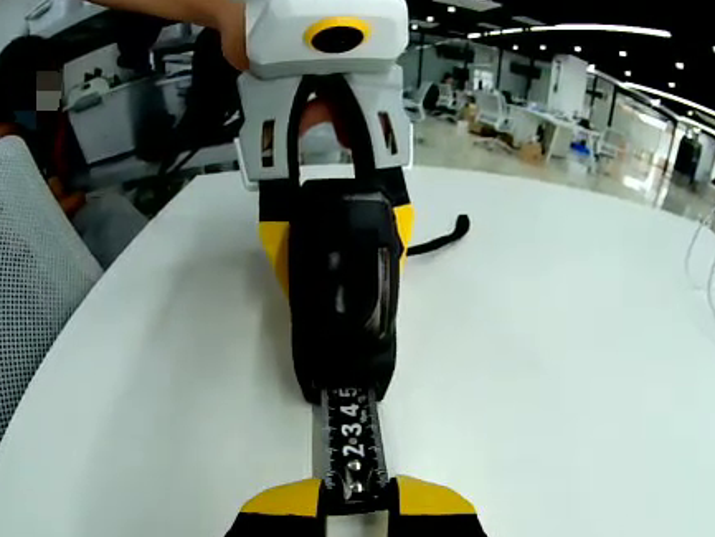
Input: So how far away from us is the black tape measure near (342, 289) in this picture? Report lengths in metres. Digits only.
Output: 0.132
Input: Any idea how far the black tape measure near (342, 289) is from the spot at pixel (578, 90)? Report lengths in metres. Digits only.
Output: 5.820
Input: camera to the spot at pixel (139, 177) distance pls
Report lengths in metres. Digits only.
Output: 0.974
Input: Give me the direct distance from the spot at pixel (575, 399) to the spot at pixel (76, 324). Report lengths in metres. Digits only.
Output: 0.326
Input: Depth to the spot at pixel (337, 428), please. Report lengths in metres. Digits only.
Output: 0.125
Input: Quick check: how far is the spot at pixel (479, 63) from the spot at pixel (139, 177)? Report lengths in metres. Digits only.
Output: 5.309
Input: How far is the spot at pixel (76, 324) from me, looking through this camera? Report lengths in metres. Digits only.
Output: 0.190
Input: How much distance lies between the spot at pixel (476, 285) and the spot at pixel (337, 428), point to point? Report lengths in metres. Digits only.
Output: 0.160
